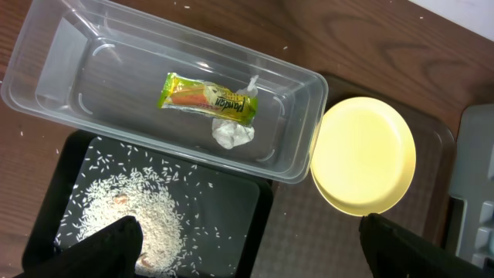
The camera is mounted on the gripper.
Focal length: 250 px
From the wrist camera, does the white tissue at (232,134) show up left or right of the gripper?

Left.

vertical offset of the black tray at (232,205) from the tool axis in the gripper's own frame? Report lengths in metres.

0.180 metres down.

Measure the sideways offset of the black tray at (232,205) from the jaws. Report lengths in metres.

0.023 metres left.

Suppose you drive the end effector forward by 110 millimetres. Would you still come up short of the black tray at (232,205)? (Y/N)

Y.

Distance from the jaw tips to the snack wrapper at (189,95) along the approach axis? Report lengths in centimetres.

25.8 centimetres.

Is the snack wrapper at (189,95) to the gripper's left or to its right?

Left.

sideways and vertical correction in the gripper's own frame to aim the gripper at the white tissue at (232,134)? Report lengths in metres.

0.022 metres left; 0.073 metres down.

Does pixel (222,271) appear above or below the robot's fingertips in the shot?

Below.

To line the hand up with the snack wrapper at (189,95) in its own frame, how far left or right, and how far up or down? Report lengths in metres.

0.079 metres left; 0.023 metres down.

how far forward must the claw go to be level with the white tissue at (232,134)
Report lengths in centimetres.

24.1 centimetres.

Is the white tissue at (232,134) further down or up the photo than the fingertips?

Up.

